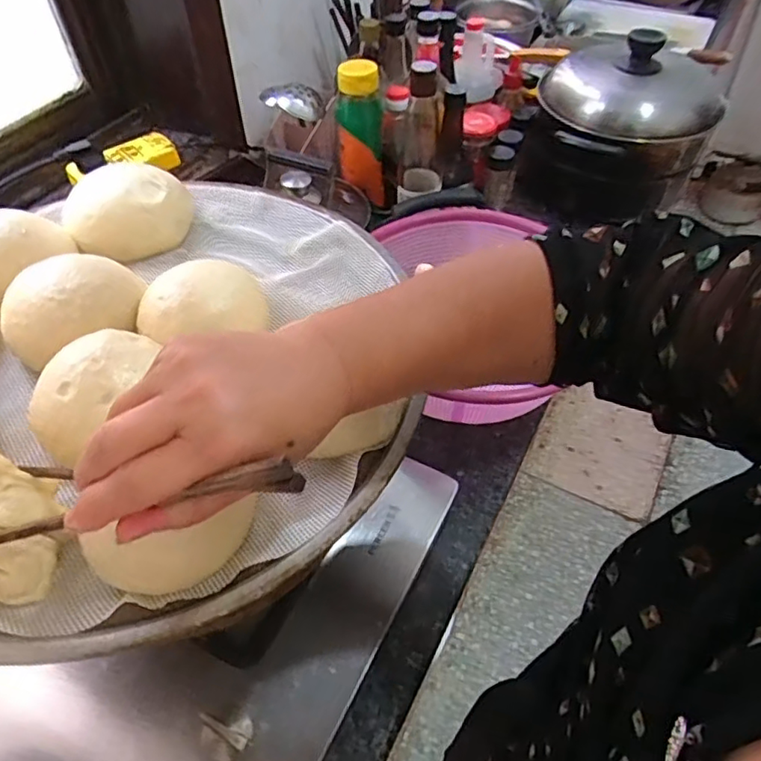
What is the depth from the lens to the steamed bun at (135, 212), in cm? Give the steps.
Opposite edges: (60, 214), (194, 214)
True size parallel to the image plane ≈ 10.9 cm
Apparent size = 194 - 60 = 134 px
Focal length ≈ 580 px
Depth = focal length * true size / apparent size = 580 * 10.9 / 134 = 47.2 cm
